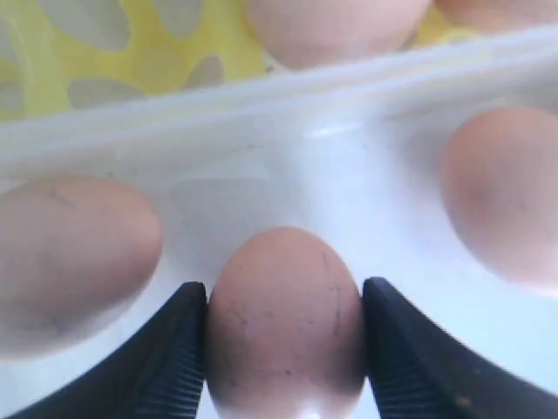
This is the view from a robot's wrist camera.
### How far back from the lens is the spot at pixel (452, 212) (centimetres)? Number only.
11.9

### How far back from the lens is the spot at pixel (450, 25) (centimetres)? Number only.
11.1

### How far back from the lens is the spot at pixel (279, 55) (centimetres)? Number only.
10.4

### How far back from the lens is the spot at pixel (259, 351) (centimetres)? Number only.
8.1

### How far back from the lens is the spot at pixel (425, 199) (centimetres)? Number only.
14.8

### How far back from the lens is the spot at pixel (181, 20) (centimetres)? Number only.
11.8

